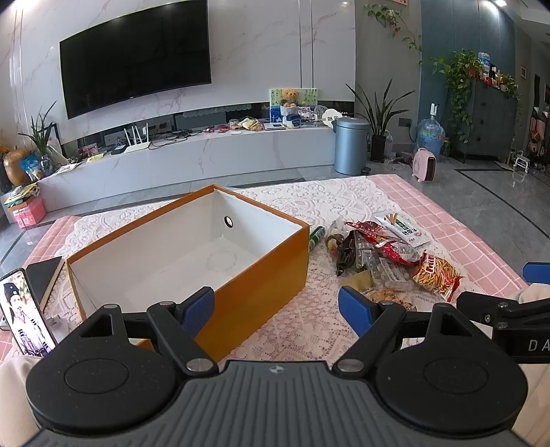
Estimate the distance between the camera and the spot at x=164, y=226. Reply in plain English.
Measured from the camera, the spot at x=164, y=226 is 0.38m away.
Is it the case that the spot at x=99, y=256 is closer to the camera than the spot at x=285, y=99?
yes
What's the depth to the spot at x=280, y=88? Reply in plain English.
The range from the camera to the spot at x=280, y=88 is 1.74m.
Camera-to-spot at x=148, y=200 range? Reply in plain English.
From the viewpoint of this photo, the spot at x=148, y=200 is 1.54m away.
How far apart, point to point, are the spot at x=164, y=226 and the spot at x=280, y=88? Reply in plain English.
A straight line from the spot at x=164, y=226 to the spot at x=280, y=88 would be 1.74m long.
